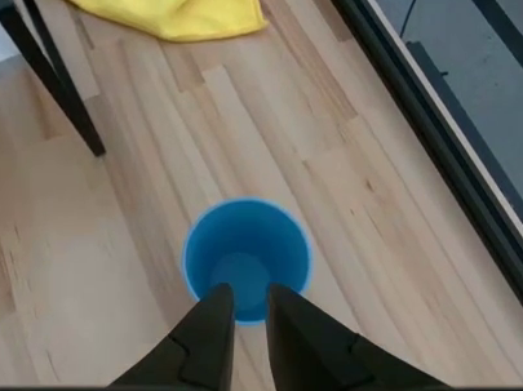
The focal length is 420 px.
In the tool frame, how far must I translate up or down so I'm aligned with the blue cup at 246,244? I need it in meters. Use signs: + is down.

0.077

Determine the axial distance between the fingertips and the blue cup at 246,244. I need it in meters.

0.217

